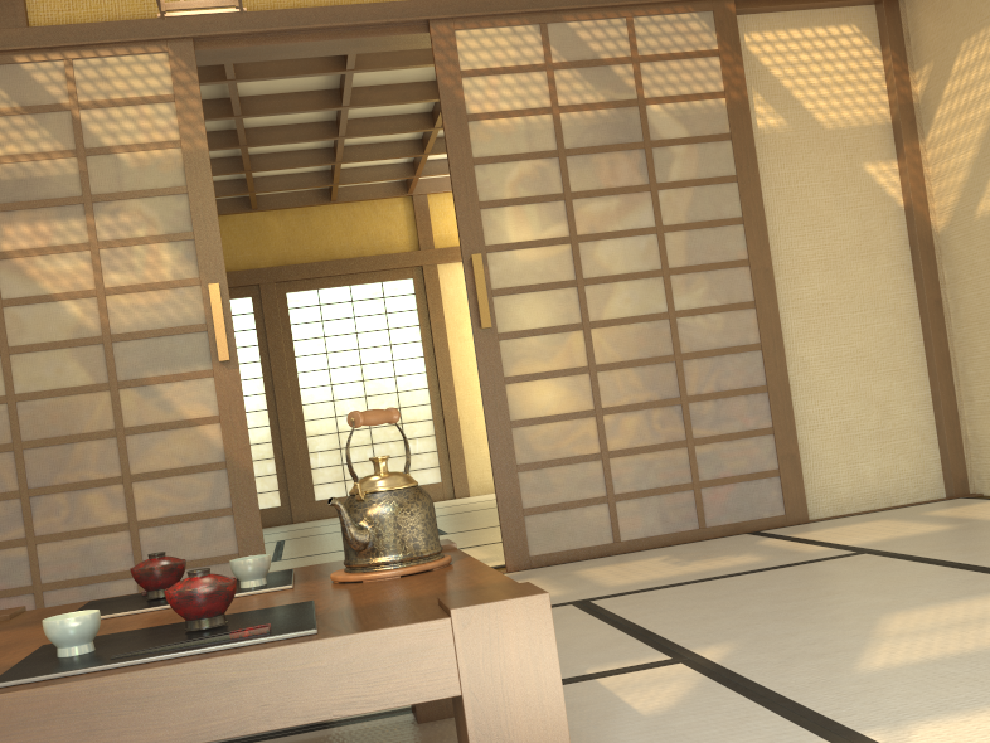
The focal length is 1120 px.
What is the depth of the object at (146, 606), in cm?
208.7
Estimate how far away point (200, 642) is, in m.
1.43
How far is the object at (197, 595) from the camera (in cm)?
157.2
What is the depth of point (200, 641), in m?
1.45
